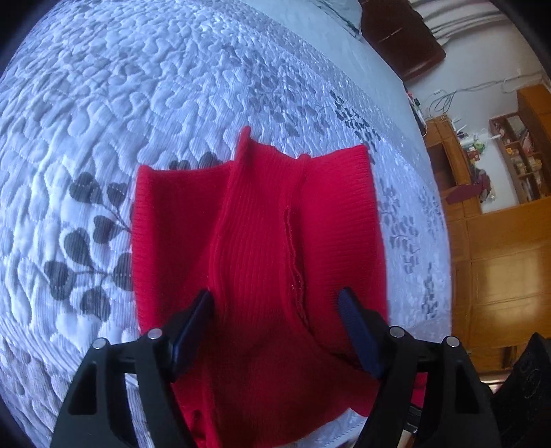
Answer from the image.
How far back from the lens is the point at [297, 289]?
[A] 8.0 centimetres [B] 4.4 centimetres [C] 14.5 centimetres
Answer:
C
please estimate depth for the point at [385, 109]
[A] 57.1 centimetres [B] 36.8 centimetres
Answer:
A
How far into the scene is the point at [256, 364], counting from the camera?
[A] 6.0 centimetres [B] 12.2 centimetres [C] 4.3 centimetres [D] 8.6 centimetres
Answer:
B
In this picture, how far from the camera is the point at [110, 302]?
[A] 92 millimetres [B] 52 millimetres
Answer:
A
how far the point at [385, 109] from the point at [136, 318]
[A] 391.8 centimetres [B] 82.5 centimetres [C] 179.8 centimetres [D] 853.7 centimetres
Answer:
B
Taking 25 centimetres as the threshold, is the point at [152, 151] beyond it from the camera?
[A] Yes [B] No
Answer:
B
